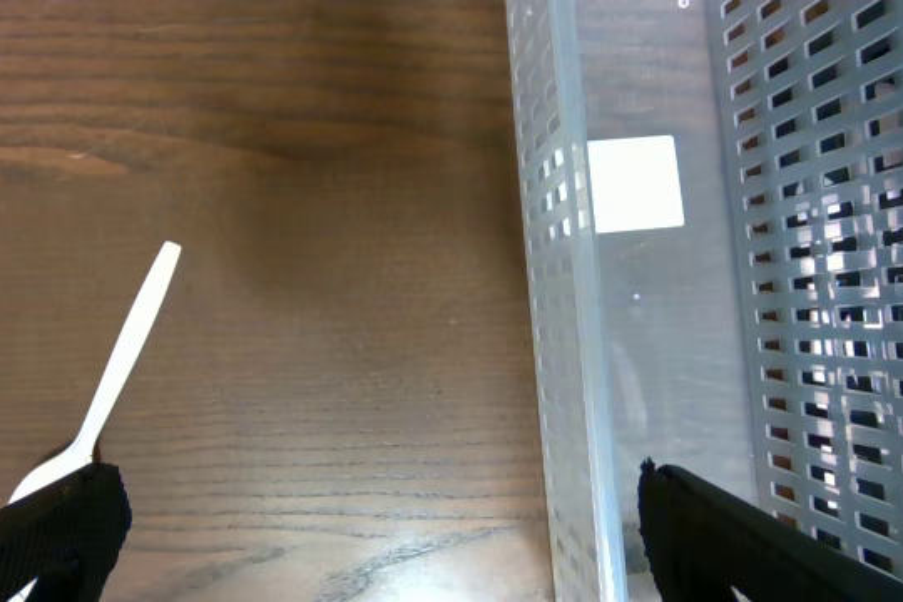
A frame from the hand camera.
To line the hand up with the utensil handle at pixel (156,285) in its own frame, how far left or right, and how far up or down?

left by 103 mm, down by 33 mm

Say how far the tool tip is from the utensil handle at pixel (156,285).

195 mm

